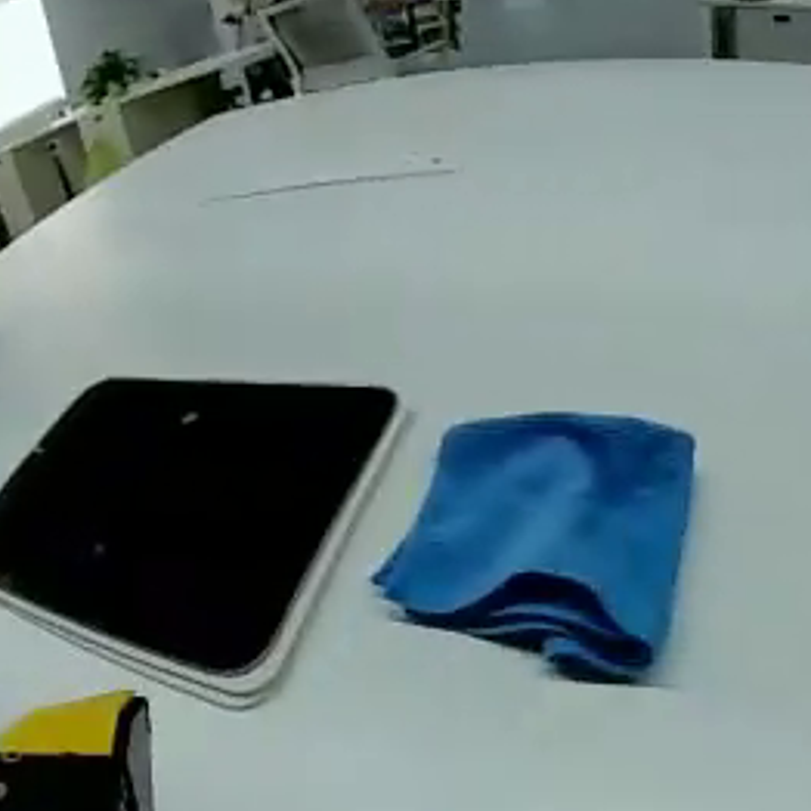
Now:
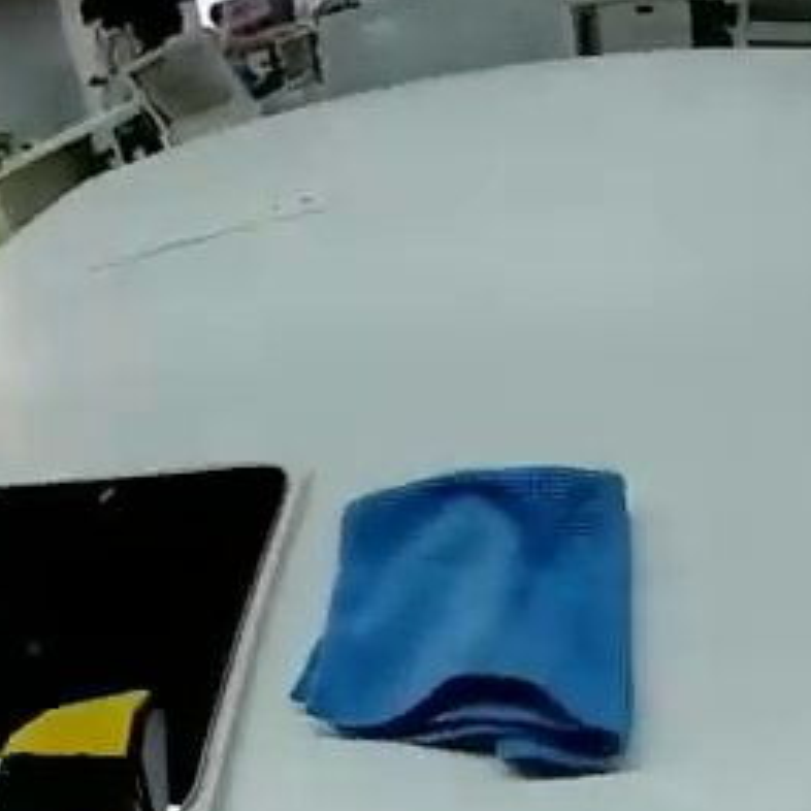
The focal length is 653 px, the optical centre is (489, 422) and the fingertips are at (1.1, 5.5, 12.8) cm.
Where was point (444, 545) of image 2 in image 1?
[529, 474]
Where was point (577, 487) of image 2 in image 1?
[653, 439]
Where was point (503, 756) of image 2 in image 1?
[548, 654]
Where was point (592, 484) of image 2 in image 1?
[667, 438]
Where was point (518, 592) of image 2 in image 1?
[587, 521]
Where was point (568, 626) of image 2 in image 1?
[626, 553]
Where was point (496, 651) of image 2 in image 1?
[561, 561]
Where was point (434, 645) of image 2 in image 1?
[507, 554]
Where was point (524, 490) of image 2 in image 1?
[607, 436]
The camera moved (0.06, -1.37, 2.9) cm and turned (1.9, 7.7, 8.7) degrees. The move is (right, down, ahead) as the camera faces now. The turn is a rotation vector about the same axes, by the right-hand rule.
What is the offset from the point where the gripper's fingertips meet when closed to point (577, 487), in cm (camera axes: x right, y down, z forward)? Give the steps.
Match in image 1: (653, 439)
Lens distortion: small
With the camera's turn undone = (653, 439) rotated by (-1.9, -7.7, -8.7) degrees = (565, 442)
Parallax in y = 442 − 487 = -45 px
Pixels from centre = 442 − 422 = 20 px
Depth = (focal length × move down − pixels from centre × move ahead) ÷ parallax = (653 × (-1.37) − 20 × 2.9) ÷ (-45) = (-894.61 − 58) ÷ (-45) = -952.61 ÷ (-45) = 21.2 cm
Right of the camera = (x − centre x) × depth ÷ focal length = (577 − 489) × 21.2 ÷ 653 = 2.9 cm
Down from the camera = (y − centre y) × depth ÷ focal length = (487 − 422) × 21.2 ÷ 653 = 2.1 cm
Offset = (right, down, depth) − fingertips = (2.9, 2.1, 21.2) − (1.1, 5.5, 12.8) = (1.8, -3.4, 8.4) cm
Between the fingers? no
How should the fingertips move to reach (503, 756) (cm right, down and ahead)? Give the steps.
Match in image 1: (548, 654)
Lens distortion: too large to triangulate
Depth ≈ 15.5 cm
Right of the camera ≈ 0.3 cm
Down from the camera ≈ 8.8 cm
Offset = (right, down, depth) − fingertips = (0.3, 8.8, 15.5) − (1.1, 5.5, 12.8) = (-0.8, 3.3, 2.7) cm
Between the fingers? no
